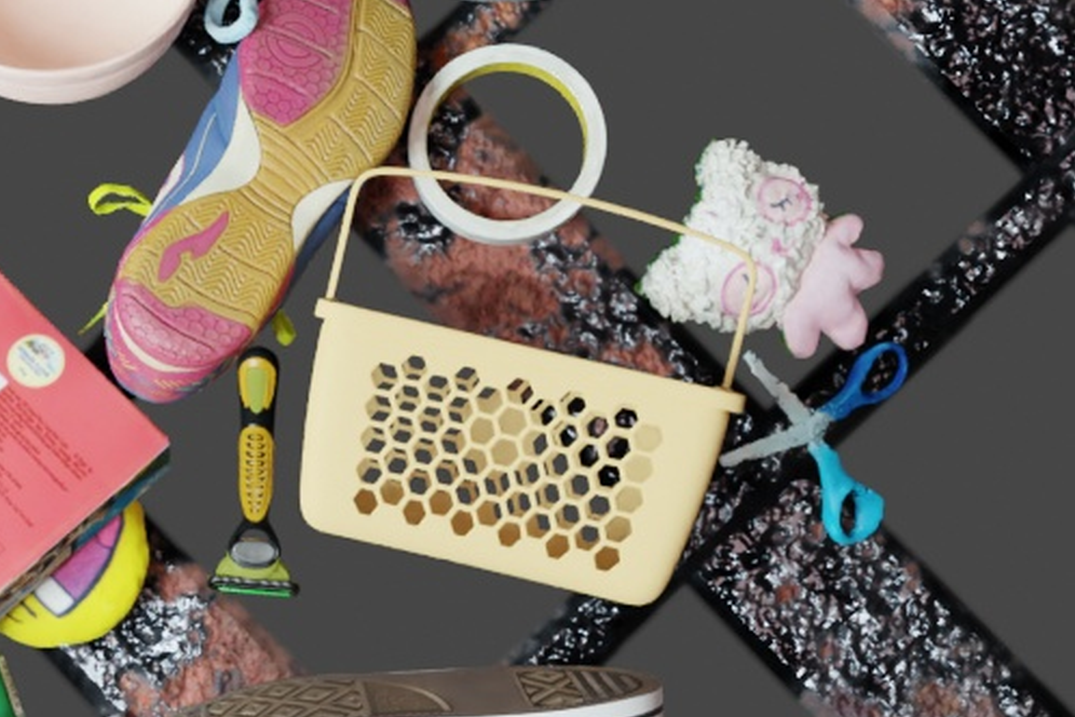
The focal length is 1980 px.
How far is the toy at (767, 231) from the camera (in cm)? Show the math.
Edge pixels: (666, 249), (863, 341)
Physical size ~ 10.2 cm
Size in pixels = sqrt((863 - 666)**2 + (341 - 249)**2) = 217 px
Depth = focal length * physical size / size in pixels = 1980 * 10.2 / 217 = 93.1 cm
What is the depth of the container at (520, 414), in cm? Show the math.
Edge pixels: (310, 371), (715, 472)
Physical size ~ 18.6 cm
Size in pixels = sqrt((715 - 310)**2 + (472 - 371)**2) = 417 px
Depth = focal length * physical size / size in pixels = 1980 * 18.6 / 417 = 88.3 cm
